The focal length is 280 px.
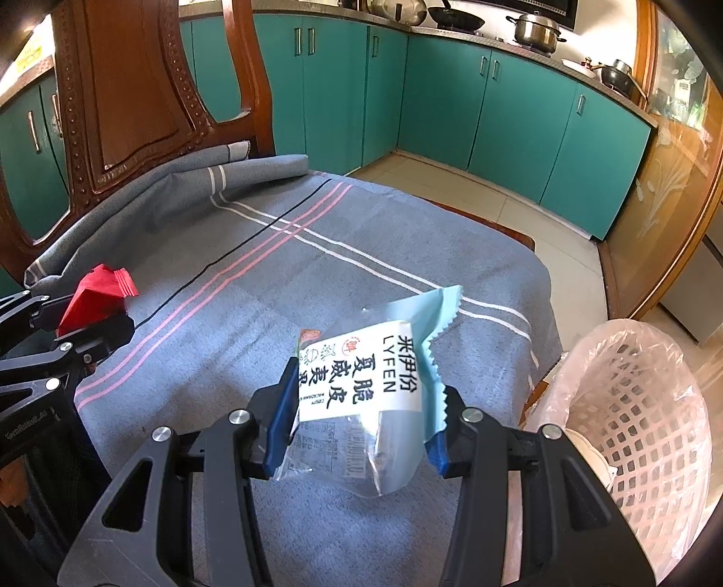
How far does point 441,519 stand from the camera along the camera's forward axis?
104 mm

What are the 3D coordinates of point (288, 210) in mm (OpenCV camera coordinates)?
(-78, -93, 296)

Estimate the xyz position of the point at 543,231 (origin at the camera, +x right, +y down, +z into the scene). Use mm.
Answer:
(880, -292, 1085)

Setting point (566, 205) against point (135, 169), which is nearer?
point (135, 169)

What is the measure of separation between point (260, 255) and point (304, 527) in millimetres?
221

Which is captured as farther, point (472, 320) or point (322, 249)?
point (322, 249)

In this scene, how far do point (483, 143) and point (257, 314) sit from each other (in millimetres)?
1400

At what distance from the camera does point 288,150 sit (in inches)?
32.37

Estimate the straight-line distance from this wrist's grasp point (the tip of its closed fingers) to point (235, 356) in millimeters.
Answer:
98

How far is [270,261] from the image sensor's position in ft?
0.790

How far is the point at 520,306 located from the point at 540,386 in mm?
86

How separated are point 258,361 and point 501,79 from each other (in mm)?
1423

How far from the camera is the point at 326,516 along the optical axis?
0.360 ft

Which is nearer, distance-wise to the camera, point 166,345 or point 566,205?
point 166,345

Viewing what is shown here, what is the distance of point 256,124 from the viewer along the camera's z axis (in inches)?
12.98

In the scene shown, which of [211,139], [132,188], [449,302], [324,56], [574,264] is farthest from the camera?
[574,264]

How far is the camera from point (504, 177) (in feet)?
3.926

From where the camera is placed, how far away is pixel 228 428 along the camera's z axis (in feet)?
0.221

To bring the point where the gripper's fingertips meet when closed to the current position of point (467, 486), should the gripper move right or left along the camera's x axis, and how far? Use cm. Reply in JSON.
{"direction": "right", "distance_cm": 2.5}

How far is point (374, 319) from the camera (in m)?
0.096

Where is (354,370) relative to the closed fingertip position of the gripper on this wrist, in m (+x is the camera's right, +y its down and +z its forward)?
(-0.002, -0.012, -0.044)

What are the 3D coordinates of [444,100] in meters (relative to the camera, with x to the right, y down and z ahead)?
(0.433, -0.959, 1.088)

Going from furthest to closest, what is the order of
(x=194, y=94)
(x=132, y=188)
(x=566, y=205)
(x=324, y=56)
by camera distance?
(x=566, y=205), (x=324, y=56), (x=194, y=94), (x=132, y=188)

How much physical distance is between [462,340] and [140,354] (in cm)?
24.7

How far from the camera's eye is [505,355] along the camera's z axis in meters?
0.169

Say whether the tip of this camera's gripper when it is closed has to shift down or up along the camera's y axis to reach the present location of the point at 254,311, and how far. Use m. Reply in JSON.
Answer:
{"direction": "up", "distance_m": 0.023}

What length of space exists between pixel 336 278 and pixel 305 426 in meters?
0.154
